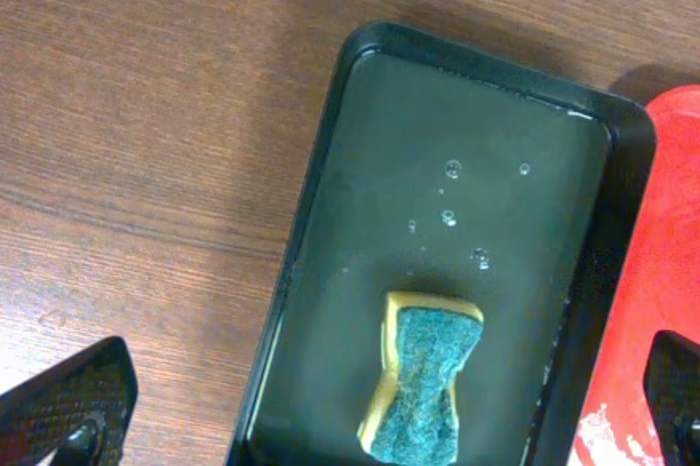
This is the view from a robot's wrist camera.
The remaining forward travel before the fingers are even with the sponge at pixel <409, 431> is 0.131 m.
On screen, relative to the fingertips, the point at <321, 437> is lower.
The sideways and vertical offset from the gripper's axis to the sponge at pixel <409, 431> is 0.009 m right and 0.187 m down.
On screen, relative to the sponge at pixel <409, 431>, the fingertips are higher.
